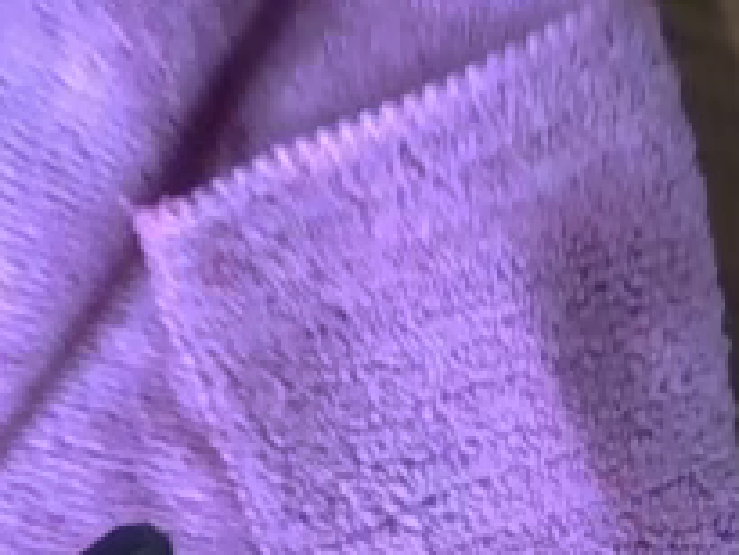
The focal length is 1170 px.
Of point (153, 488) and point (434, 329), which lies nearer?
point (434, 329)

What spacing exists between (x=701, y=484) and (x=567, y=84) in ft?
0.188

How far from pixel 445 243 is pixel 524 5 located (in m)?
0.035

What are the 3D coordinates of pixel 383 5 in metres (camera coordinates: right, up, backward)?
(0.002, 0.038, -0.163)

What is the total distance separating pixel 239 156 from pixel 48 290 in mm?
33

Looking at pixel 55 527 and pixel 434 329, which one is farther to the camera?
pixel 55 527

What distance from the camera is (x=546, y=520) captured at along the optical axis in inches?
6.37

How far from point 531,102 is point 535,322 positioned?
0.097ft

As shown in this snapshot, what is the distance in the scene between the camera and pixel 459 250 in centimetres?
15.4

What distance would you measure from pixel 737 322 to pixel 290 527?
71 mm

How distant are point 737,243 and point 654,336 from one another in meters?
0.026

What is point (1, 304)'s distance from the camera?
0.554 ft

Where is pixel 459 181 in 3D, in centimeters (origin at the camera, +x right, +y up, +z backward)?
(1.2, 1.3, -15.1)

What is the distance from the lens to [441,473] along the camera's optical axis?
0.536 ft

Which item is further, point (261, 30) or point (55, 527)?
point (55, 527)

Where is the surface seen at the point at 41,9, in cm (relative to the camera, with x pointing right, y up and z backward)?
(-4.2, 3.5, -15.7)

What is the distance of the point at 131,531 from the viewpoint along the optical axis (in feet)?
0.313

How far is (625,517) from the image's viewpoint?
0.160 m

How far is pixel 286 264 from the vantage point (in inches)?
6.22

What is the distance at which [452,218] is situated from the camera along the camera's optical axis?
0.502ft

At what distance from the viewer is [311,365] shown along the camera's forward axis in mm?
163
